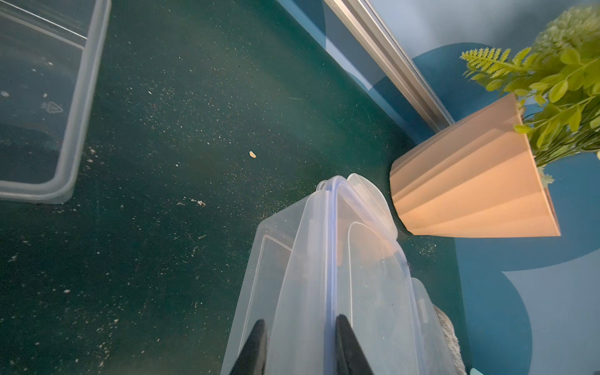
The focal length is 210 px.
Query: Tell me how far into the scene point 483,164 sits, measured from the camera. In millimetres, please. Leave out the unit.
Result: 269
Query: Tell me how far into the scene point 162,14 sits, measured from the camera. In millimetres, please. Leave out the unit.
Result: 180
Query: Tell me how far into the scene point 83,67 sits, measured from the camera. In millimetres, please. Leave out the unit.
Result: 141
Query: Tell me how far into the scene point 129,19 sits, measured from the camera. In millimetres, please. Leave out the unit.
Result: 163
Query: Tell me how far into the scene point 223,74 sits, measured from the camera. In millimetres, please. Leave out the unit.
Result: 205
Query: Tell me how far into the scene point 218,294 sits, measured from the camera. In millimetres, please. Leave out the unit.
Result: 167
